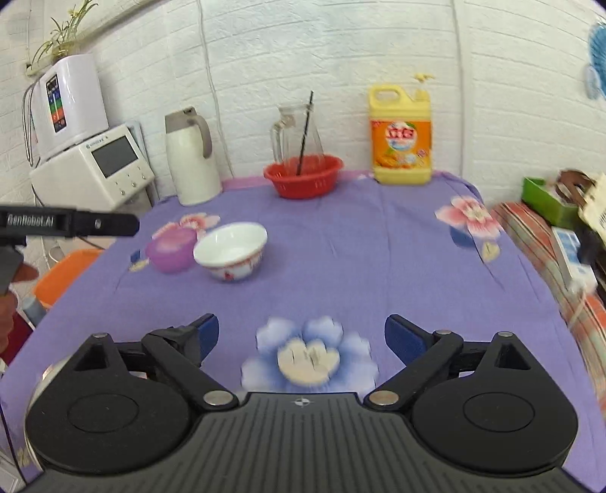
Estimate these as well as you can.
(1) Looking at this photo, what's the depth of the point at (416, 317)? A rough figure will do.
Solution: 30 cm
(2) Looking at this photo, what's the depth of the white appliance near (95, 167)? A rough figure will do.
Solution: 60 cm
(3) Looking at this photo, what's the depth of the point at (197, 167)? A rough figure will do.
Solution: 67 cm
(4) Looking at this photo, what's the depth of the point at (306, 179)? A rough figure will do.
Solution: 57 cm
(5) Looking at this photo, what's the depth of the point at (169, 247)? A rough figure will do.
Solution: 44 cm
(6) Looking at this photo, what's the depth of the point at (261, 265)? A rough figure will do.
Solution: 44 cm
